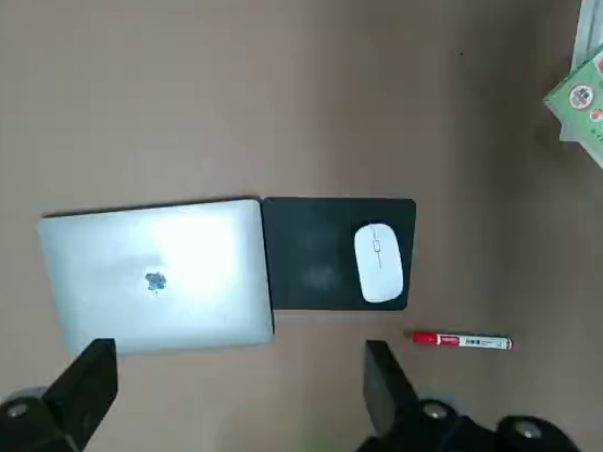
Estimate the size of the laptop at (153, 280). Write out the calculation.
Physical size ≈ 30.7 cm
Edge pixels: (52, 289), (266, 270)
Size in the image = √((266 - 52)² + (289 - 270)²) = 215 px
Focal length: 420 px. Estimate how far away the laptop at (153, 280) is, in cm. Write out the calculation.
Distance from the camera = focal length · physical size / size in the image = 420 · 30.7 / 215 = 60.0 cm
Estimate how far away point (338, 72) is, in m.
0.532
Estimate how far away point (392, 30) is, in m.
0.520
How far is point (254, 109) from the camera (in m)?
0.544
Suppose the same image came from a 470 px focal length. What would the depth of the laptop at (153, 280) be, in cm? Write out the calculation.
Distance from the camera = focal length · physical size / size in the image = 470 · 30.7 / 215 = 67.1 cm
